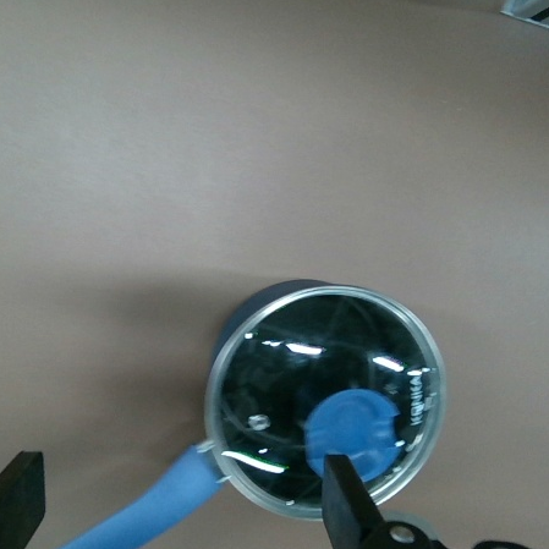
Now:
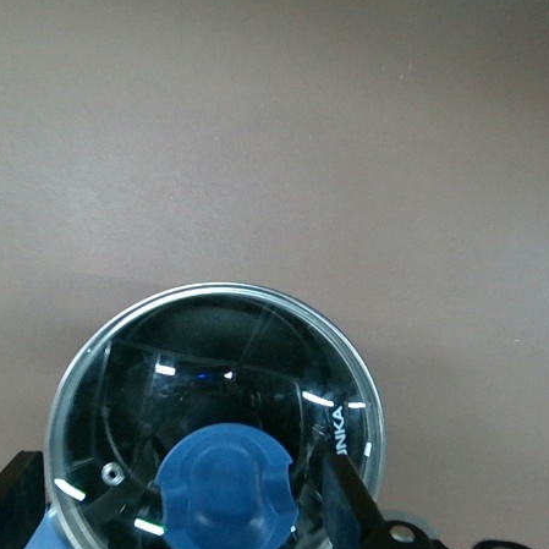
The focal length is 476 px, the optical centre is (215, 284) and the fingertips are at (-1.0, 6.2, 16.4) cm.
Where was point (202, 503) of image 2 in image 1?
[335, 441]
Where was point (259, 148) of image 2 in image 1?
[342, 166]
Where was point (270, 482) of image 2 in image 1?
[380, 427]
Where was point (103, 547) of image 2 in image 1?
[243, 473]
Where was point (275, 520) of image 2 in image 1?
[385, 451]
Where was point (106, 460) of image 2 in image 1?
[252, 412]
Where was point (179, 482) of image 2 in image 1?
[320, 427]
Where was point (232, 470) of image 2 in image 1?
[355, 419]
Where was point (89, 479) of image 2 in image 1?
[238, 426]
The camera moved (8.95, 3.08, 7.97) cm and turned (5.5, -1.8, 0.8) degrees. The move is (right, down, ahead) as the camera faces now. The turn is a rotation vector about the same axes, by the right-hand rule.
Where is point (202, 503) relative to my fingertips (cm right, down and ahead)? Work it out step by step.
Match in image 1: (335, 441)
Lens distortion: small
Corrected for the turn = (335, 441) rotated by (-5.5, 1.8, -0.8) degrees = (359, 493)
Shift in x = 359 - 202 = 157 px
Pixels from centre = 359 - 215 = 144 px
Depth = (focal length * move right - pixels from centre * move ahead) / shift = (476 * 8.95 - 144 * 7.97) / 157 = (4260.2 - 1147.68) / 157 = 3112.52 / 157 = 19.8 cm
Right of the camera = (x - centre x) * depth / focal length = (202 - 215) * 19.8 / 476 = -0.5 cm
Down from the camera = (y - centre y) * depth / focal length = (503 - 284) * 19.8 / 476 = 9.1 cm
Offset = (right, down, depth) - fingertips = (-0.5, 9.1, 19.8) - (-1.0, 6.2, 16.4) = (0.5, 2.9, 3.4) cm
Would the fingertips close on that exact spot? no
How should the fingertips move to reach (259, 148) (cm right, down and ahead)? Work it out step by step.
Match in image 1: (342, 166)
Lens distortion: small
Corrected for the turn = (342, 166) rotated by (-5.5, 1.8, -0.8) degrees = (354, 211)
Shift in x = 354 - 259 = 95 px
Pixels from centre = 354 - 215 = 139 px
Depth = (focal length * move right - pixels from centre * move ahead) / shift = (476 * 8.95 - 139 * 7.97) / 95 = (4260.2 - 1107.83) / 95 = 3152.37 / 95 = 33.2 cm
Right of the camera = (x - centre x) * depth / focal length = (259 - 215) * 33.2 / 476 = 3.1 cm
Down from the camera = (y - centre y) * depth / focal length = (148 - 284) * 33.2 / 476 = -9.5 cm
Offset = (right, down, depth) - fingertips = (3.1, -9.5, 33.2) - (-1.0, 6.2, 16.4) = (4.1, -15.7, 16.8) cm
Would the fingertips close on that exact spot? no
